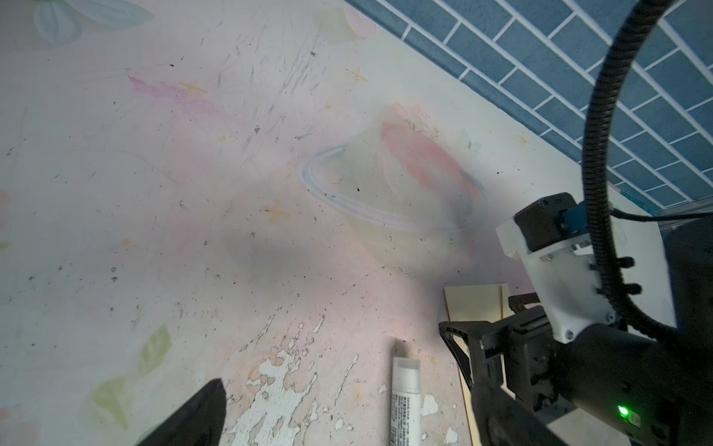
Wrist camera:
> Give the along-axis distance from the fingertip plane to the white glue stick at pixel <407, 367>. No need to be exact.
4 in ahead.
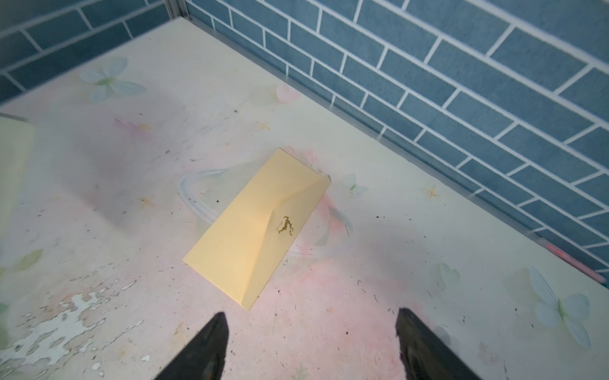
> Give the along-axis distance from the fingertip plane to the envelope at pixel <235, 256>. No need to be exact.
7 in ahead.
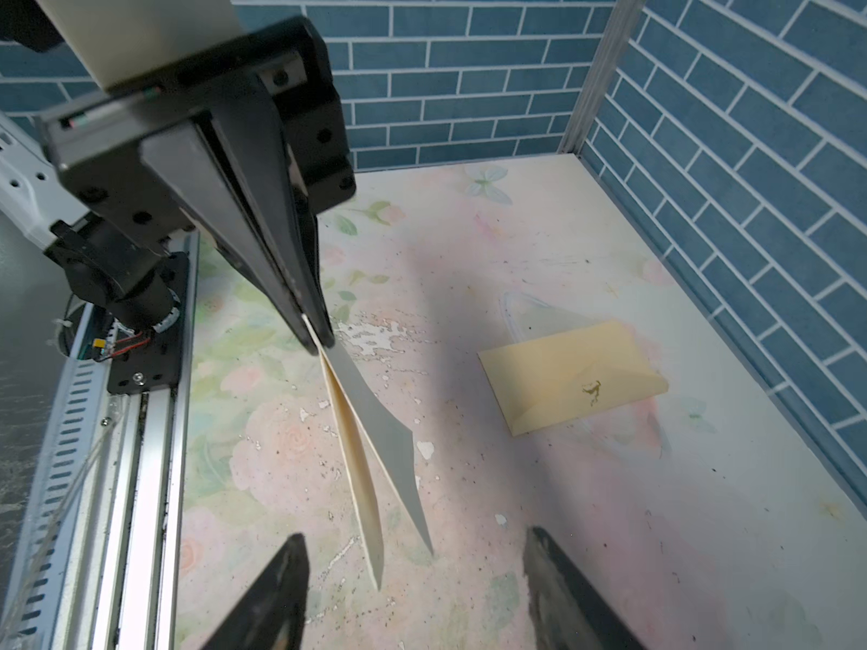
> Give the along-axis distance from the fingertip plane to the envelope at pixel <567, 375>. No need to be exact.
13 in ahead.
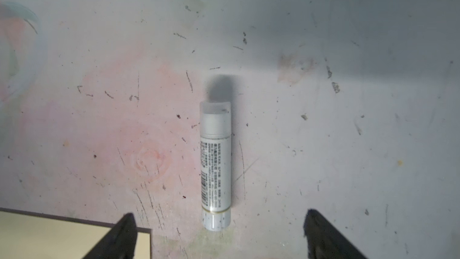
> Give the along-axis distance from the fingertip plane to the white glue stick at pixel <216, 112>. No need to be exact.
3 in ahead.
